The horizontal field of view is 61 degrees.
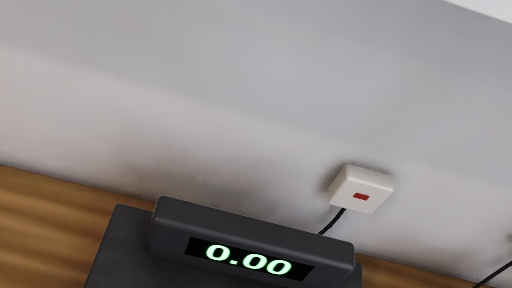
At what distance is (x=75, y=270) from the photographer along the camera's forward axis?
66.4cm

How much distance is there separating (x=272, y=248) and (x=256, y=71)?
0.708 feet

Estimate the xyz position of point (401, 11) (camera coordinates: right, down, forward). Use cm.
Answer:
(14.9, -13.6, 44.4)

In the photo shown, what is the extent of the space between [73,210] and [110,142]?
151 mm

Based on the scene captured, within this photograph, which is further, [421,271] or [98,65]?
[421,271]

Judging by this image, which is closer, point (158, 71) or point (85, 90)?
point (158, 71)

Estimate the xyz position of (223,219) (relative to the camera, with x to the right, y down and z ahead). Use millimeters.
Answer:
(-40, 92, 530)

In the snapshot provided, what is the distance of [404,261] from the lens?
0.833m

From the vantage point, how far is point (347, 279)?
640 millimetres

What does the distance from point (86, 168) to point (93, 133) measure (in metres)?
0.099

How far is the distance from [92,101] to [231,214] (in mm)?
252

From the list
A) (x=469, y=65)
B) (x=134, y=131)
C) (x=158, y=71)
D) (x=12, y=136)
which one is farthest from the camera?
(x=12, y=136)

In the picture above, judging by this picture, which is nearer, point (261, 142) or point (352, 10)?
point (352, 10)

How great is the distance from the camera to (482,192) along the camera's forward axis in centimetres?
64.8

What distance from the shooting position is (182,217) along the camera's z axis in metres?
0.517

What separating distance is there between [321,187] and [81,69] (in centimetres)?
38.9

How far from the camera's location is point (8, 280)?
2.066 feet

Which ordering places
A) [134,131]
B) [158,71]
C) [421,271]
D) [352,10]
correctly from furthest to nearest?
[421,271]
[134,131]
[158,71]
[352,10]

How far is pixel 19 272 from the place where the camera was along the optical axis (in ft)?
2.101

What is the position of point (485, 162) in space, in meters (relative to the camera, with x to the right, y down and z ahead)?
(0.317, 0.026, 0.599)

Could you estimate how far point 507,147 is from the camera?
1.877 feet

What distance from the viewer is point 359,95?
0.535 metres

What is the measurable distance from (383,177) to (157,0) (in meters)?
0.391
